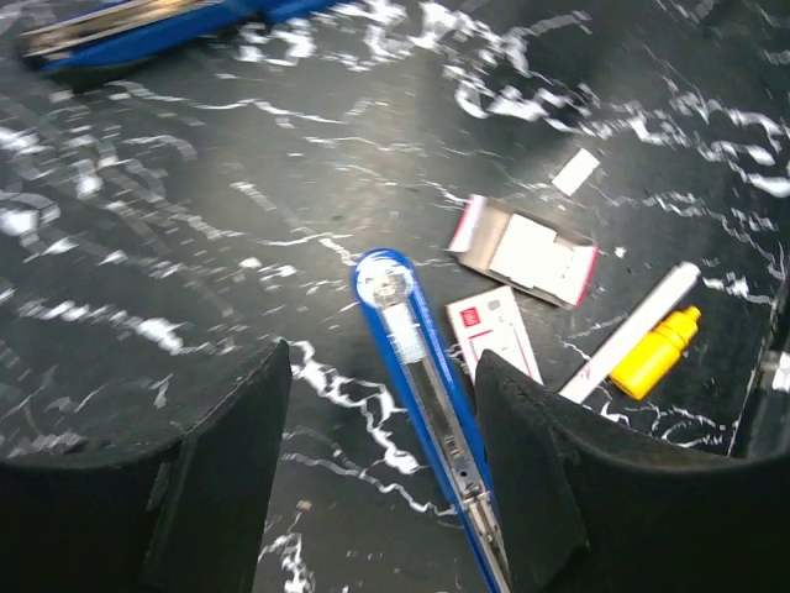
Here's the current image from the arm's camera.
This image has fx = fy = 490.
[request] Estimate how far the stapler near (91,48) sits to the left or right of the gripper tips.
(a) 6.4 inches left
(b) 6.4 inches right
[reply] (a) 6.4 inches left
